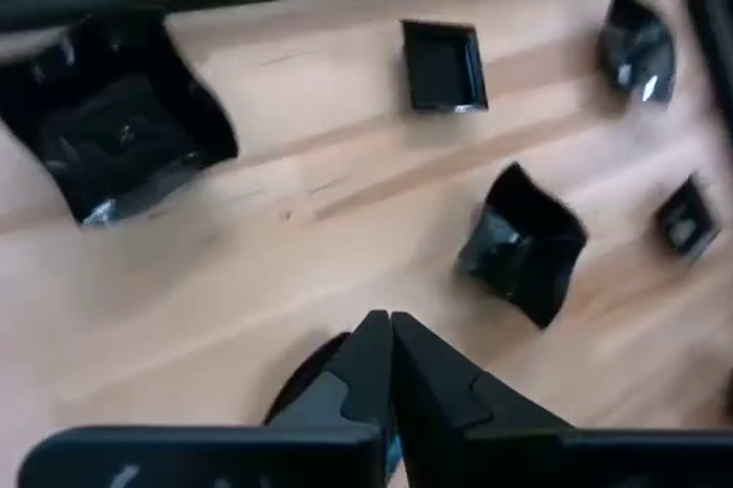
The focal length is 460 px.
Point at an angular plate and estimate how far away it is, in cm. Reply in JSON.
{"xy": [524, 242], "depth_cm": 33.3}
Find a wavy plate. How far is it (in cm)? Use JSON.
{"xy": [111, 114], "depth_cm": 23.0}
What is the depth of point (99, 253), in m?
0.233
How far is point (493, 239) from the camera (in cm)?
32.4
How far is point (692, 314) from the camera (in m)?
0.416
